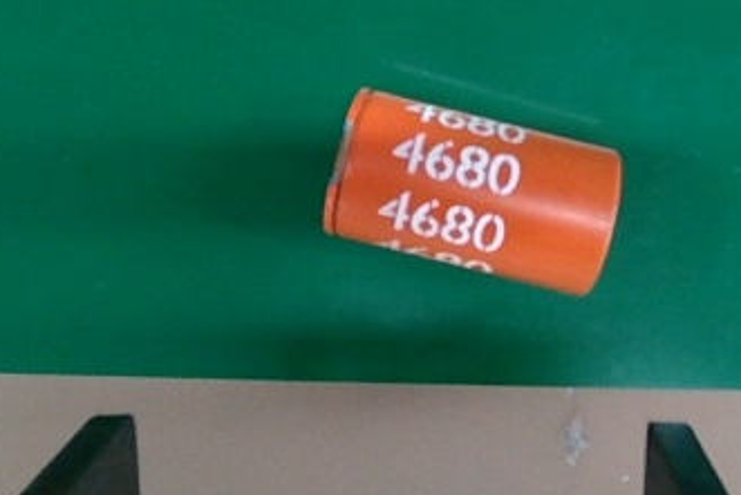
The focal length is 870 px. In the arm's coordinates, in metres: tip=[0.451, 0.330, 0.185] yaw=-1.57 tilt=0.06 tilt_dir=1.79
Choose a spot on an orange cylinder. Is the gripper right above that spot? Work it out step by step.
Orange cylinder: at (437, 182)
Spot straight below the gripper: (438, 266)
Offset right in the image ≈ 0.004 m
Offset up in the image ≈ 0.039 m
Image right, in the arm's axes = (cos(yaw), sin(yaw)) = (cos(-1.57), sin(-1.57)) = (0.001, -1.000)
Image up, in the arm's axes = (-sin(yaw), cos(yaw)) = (1.000, 0.001)
Move = offset right * image right + offset up * image up = 0.004 * (0.001, -1.000) + 0.039 * (1.000, 0.001) = (0.039, -0.004) m
Target = tip + move = (0.451, 0.330) + (0.039, -0.004) = (0.490, 0.326) m
Distance to move = sqrt(0.039^2 + (-0.004)^2) = 0.039 m
Lined up (within 0.02 m)? 0.039 >= 0.02, so no
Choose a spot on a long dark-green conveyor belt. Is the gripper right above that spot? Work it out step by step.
Long dark-green conveyor belt: at (30, 148)
Spot straight below the gripper: (438, 266)
Offset right in the image ≈ -0.133 m
Offset up in the image ≈ 0.039 m
Image right, in the arm's axes = (cos(yaw), sin(yaw)) = (cos(-1.57), sin(-1.57)) = (0.001, -1.000)
Image up, in the arm's axes = (-sin(yaw), cos(yaw)) = (1.000, 0.001)
Move = offset right * image right + offset up * image up = -0.133 * (0.001, -1.000) + 0.039 * (1.000, 0.001) = (0.039, 0.133) m
Target = tip + move = (0.451, 0.330) + (0.039, 0.133) = (0.490, 0.463) m
Distance to move = sqrt(0.039^2 + 0.133^2) = 0.139 m
Lined up (within 0.02 m)? 0.139 >= 0.02, so no
